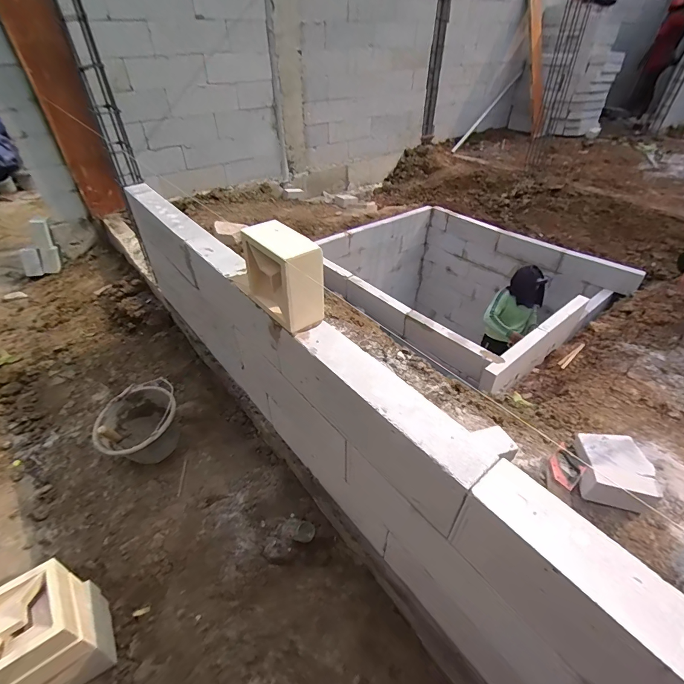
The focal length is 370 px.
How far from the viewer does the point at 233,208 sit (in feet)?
8.83

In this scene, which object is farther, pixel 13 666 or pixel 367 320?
pixel 367 320

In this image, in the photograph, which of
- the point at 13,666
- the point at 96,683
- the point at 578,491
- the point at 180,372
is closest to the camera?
the point at 13,666

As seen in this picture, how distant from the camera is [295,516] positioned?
1.25m

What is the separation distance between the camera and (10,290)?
1957 millimetres

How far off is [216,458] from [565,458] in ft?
4.23

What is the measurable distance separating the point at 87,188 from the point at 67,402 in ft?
4.13

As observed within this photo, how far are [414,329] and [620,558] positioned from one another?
5.765ft

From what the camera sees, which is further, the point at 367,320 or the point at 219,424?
the point at 367,320

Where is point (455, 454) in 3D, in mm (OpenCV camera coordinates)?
(197, 195, 640)

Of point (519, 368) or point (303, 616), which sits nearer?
point (303, 616)

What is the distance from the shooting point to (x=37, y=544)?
1.23 meters

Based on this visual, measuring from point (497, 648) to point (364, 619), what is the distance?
0.36 metres

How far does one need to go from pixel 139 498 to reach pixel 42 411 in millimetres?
639

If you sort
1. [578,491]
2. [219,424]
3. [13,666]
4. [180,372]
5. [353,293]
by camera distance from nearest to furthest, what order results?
1. [13,666]
2. [578,491]
3. [219,424]
4. [180,372]
5. [353,293]

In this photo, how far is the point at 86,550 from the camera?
1.21m

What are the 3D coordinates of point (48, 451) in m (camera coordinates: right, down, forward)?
(-1.151, 0.429, 1.442)

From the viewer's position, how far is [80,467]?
4.562 feet

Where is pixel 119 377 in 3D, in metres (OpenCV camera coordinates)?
(-1.005, 0.162, 1.662)

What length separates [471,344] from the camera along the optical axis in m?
2.03

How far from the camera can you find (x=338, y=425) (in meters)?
0.89

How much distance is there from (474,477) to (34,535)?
1482 millimetres

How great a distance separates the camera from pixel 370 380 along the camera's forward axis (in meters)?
0.77
